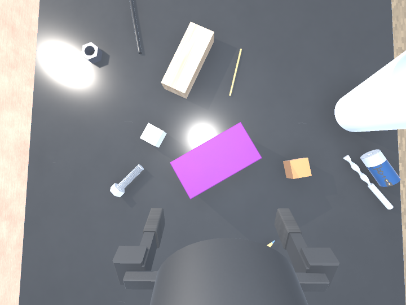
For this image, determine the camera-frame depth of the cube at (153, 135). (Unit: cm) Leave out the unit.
30.1
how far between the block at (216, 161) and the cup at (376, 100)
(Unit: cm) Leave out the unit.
19.6
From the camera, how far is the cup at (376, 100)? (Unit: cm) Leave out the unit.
23.1
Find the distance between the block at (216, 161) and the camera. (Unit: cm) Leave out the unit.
25.8
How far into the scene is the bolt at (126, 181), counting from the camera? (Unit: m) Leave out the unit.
0.310
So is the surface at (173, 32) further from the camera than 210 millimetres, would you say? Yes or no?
yes
